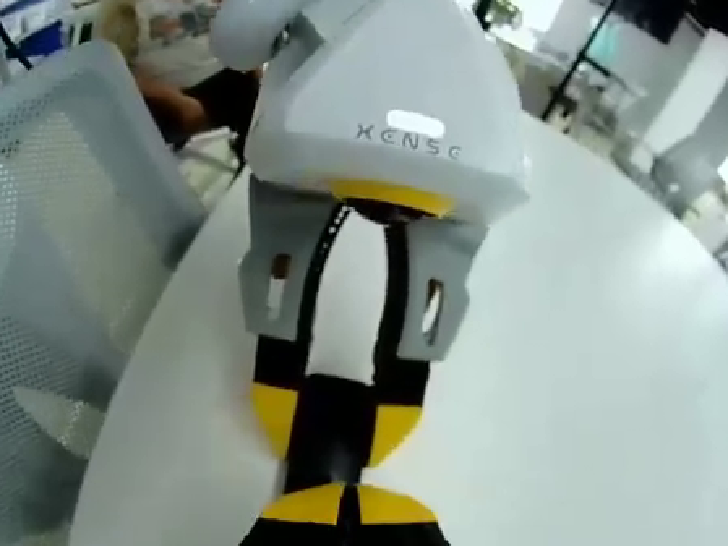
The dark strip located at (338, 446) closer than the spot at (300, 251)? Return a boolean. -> false
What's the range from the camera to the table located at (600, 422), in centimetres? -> roughly 20.9 cm
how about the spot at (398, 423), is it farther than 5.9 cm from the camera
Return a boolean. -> true
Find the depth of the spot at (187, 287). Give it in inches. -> roughly 7.8 in
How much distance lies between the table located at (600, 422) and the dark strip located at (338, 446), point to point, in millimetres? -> roughly 215 mm
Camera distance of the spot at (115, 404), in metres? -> roughly 0.146 m
